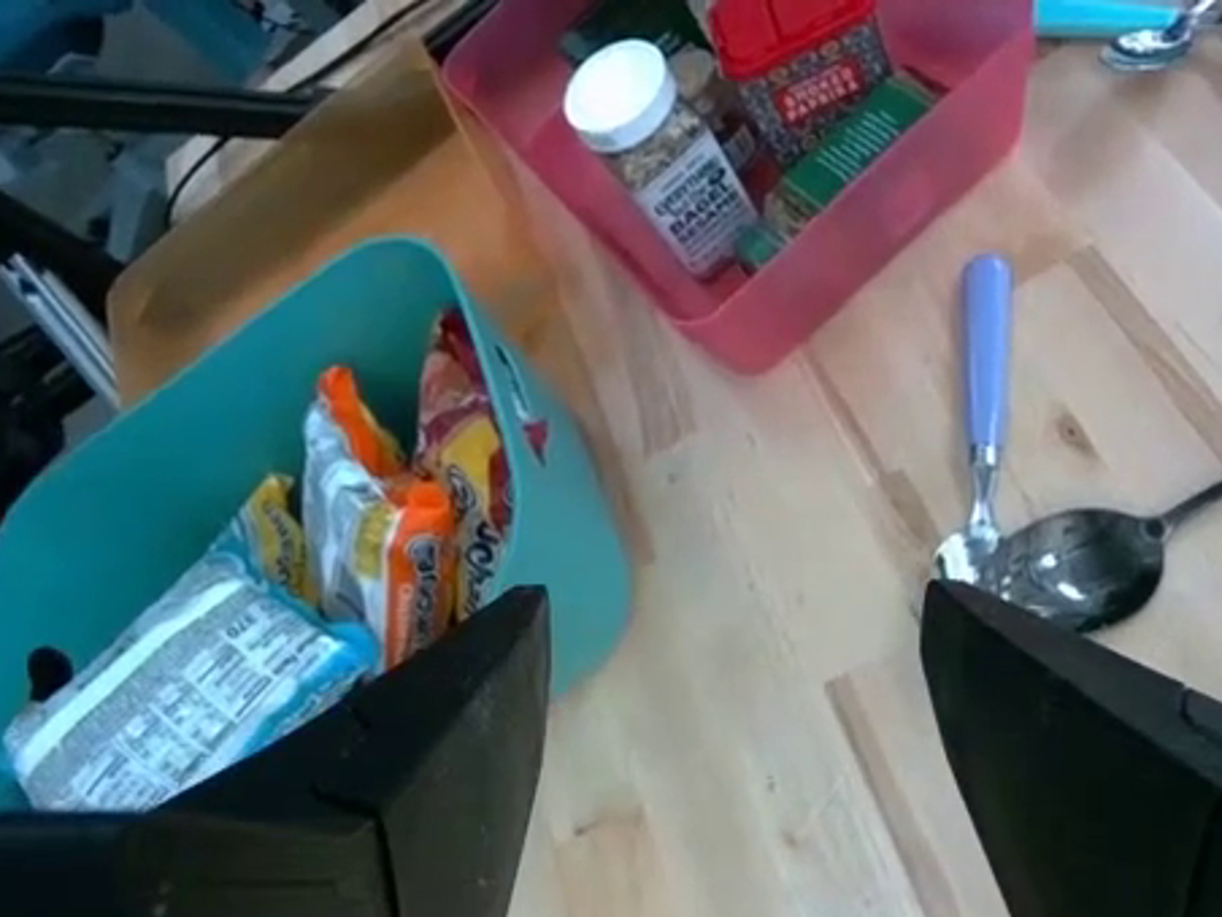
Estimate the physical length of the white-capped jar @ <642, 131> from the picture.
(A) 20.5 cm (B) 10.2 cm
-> B
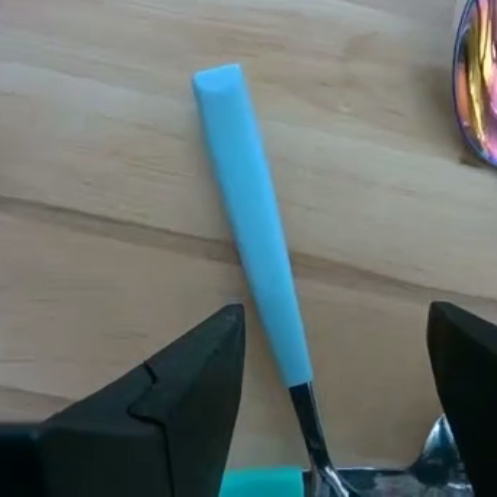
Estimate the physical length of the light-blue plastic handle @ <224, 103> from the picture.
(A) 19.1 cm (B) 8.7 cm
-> B
